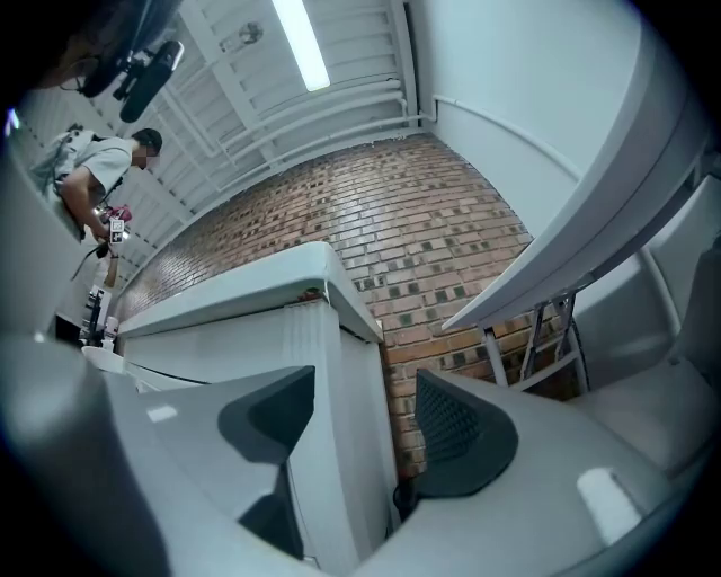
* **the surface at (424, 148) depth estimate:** 107.0 cm.
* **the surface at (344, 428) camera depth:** 14.0 cm.
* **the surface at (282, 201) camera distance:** 113.3 cm.
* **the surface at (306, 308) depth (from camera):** 17.9 cm.
